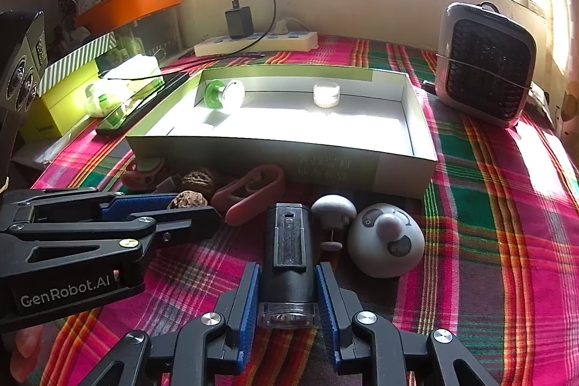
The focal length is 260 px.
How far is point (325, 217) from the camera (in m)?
0.138
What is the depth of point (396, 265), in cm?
11.7
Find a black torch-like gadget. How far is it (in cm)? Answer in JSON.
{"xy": [287, 291], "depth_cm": 10.2}
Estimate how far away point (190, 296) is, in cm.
13.0
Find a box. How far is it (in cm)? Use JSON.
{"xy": [350, 134], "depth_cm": 21.0}
